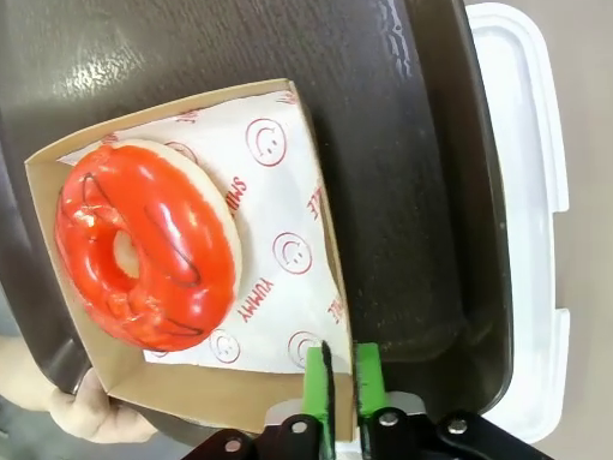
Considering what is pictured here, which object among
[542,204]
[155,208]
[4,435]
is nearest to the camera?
[155,208]

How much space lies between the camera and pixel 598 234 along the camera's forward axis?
1.129ft

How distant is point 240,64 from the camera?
0.170m

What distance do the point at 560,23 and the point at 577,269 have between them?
0.746 feet

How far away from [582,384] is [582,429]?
0.076m

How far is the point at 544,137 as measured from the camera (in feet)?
1.032

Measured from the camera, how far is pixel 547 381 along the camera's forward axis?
0.387 metres

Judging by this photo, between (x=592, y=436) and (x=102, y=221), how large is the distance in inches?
22.35

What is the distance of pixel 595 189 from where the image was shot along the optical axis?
33.2 centimetres

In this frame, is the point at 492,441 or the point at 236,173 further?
the point at 236,173

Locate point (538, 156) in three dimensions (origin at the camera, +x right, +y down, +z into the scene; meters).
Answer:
(0.196, -0.064, 0.331)

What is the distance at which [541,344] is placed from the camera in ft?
1.271

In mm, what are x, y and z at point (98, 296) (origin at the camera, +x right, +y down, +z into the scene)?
(-84, 26, 161)

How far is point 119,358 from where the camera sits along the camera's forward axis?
209 mm

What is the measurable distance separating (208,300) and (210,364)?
0.216 feet

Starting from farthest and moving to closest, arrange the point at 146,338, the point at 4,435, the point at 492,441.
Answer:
the point at 4,435
the point at 146,338
the point at 492,441

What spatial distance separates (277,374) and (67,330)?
17.2 centimetres

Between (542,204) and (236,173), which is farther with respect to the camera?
(542,204)

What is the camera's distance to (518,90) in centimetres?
31.9

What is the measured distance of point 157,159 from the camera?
14.5cm

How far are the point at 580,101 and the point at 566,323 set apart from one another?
0.205 metres

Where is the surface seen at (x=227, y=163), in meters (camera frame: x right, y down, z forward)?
(-0.029, -0.024, 0.156)
